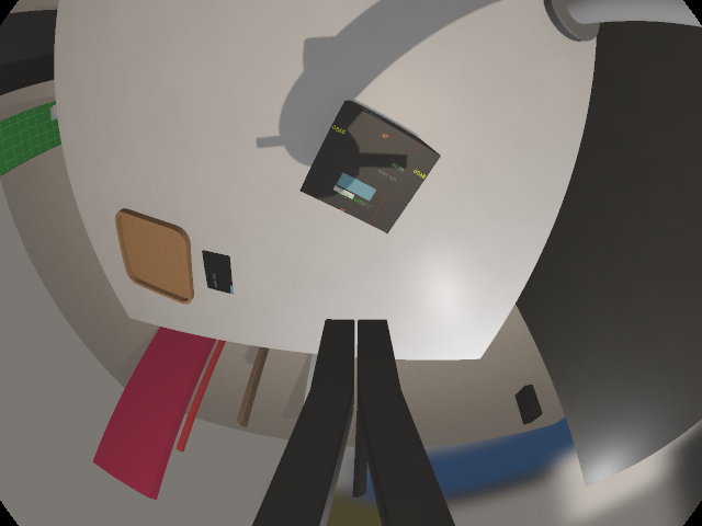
Between the box near (x=369, y=167) and the card near (x=217, y=271), the distance is 32.7 cm.
Between the tray near (x=156, y=254) and the spot at (x=488, y=110), the greater distance from the camera belongs to the tray near (x=156, y=254).
The depth of the card near (x=217, y=271) is 41.3 cm.
In this image, the depth of the spot at (x=448, y=391) is roughly 231.3 cm.
In camera coordinates, the box near (x=369, y=167) has a depth of 21.8 cm.
As for the spot at (x=525, y=194) and the spot at (x=312, y=64), the farther away is the spot at (x=525, y=194).
The distance between the lens and the spot at (x=463, y=103) is 24.9 cm.
